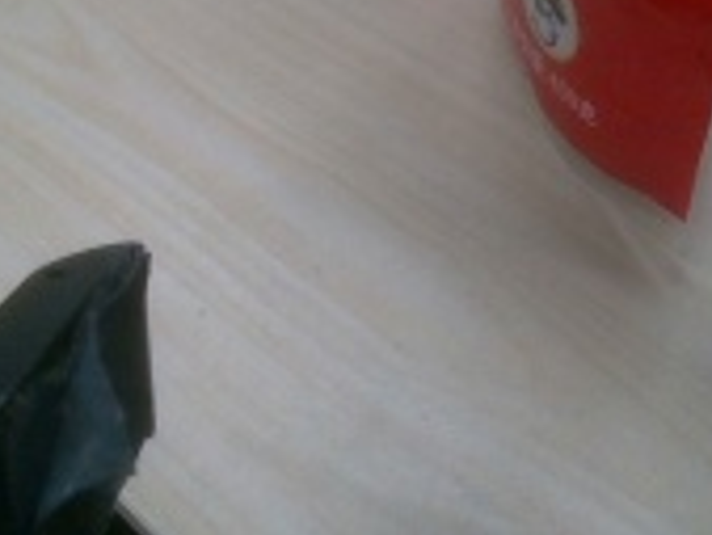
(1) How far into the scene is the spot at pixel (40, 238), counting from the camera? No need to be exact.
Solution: about 7 inches
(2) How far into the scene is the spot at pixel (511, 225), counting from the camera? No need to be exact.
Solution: about 7 inches
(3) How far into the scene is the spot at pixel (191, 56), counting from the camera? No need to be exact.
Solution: about 9 inches
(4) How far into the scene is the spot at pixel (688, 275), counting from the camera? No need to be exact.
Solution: about 7 inches
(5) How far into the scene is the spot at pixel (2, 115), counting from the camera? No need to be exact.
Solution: about 8 inches
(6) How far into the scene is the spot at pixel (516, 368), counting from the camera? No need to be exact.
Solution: about 6 inches
